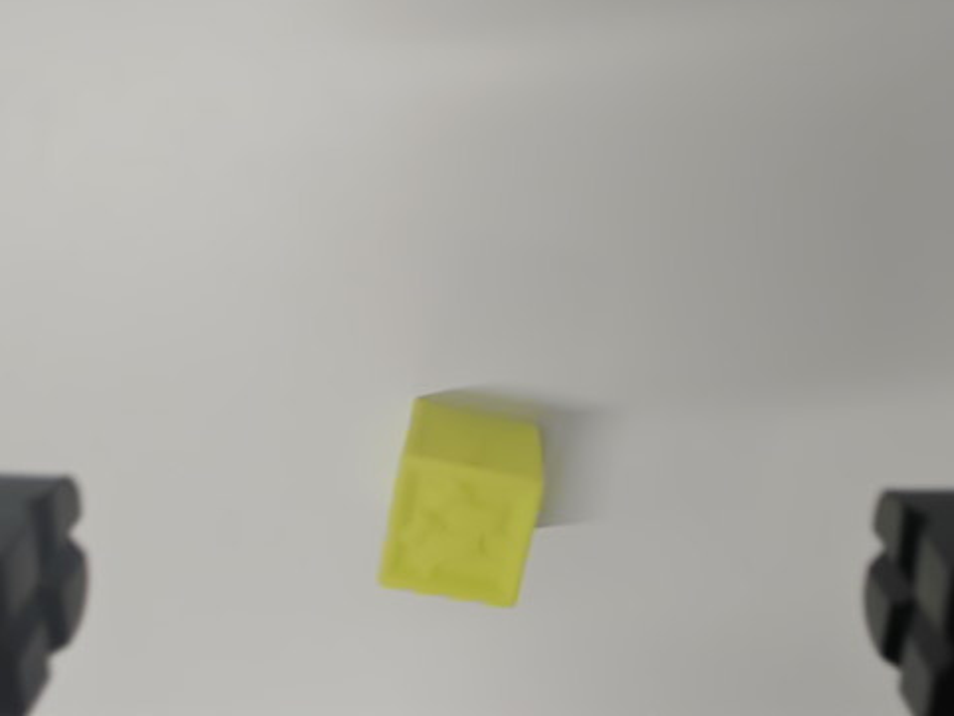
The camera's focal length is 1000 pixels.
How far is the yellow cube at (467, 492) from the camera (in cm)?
39.2
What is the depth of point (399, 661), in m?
0.455
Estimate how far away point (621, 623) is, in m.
0.449
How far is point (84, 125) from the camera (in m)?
0.394
